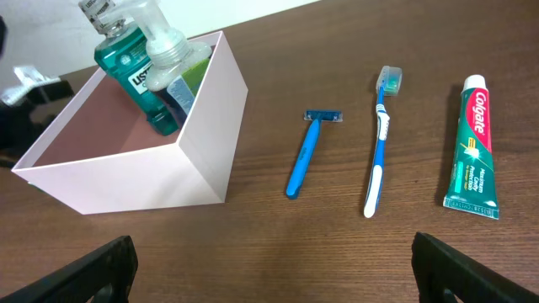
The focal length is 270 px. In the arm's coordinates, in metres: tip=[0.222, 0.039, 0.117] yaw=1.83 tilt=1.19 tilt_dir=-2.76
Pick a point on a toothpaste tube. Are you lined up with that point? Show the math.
Toothpaste tube: pixel (470, 197)
Spot straight below the gripper: below the image
Offset right in the image ≈ 0.121 m
Offset up in the image ≈ 0.074 m
Image right, in the arm's axes = (cos(yaw), sin(yaw)) = (cos(1.83), sin(1.83)) = (-0.256, 0.967)
Image up, in the arm's axes = (-sin(yaw), cos(yaw)) = (-0.967, -0.256)
Move = offset right × image right + offset up × image up = 0.121 × (-0.256, 0.967) + 0.074 × (-0.967, -0.256) = (-0.103, 0.098) m
New position = tip + move = (0.222, 0.039) + (-0.103, 0.098) = (0.119, 0.137) m
Distance to move = √((-0.103)² + 0.098²) = 0.142 m
Lined up (within 0.02 m)? 0.142 ≥ 0.02, so no
